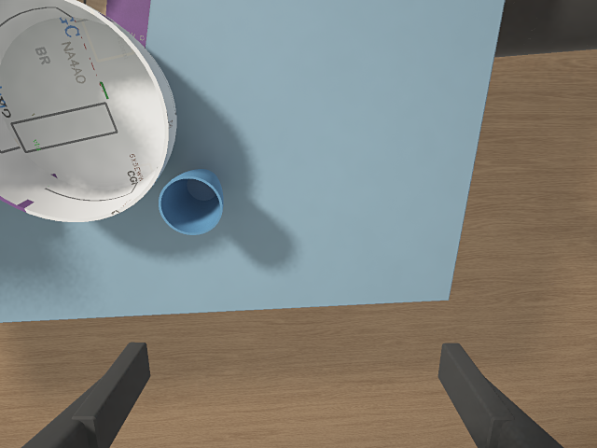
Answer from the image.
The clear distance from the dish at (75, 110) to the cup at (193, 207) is 8 mm.
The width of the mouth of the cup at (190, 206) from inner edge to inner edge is 43 mm.
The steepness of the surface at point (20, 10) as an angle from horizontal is 82 degrees.
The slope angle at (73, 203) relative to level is 83 degrees.
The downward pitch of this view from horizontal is 67 degrees.
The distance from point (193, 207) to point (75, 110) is 118 mm.
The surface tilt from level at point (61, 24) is 0 degrees.
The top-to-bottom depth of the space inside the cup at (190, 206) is 54 mm.
